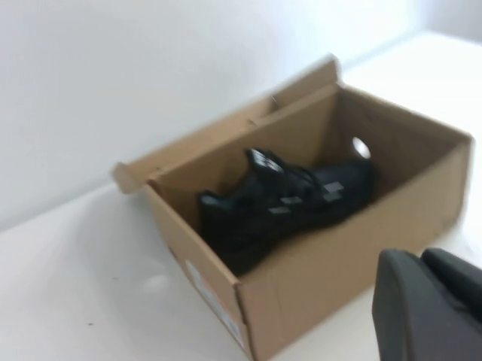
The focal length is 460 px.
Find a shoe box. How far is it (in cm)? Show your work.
Location: (312, 120)
Opposite edges: (182, 269), (405, 109)
Size in pixels = √((405 - 182)² + (269 - 109)²) = 274 px
True size ≈ 33.2 cm
Distance from the camera = focal length × true size / size in pixels = 460 × 33.2 / 274 = 55.7 cm
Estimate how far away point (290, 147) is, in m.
0.611
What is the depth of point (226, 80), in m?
0.792
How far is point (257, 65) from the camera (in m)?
0.807
